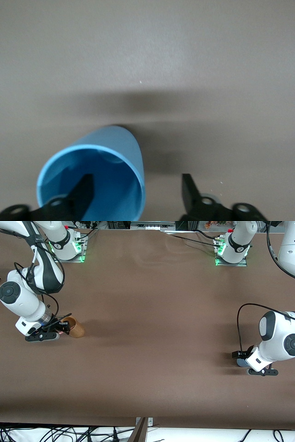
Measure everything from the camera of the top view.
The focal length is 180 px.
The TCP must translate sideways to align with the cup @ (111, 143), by 2 cm left.
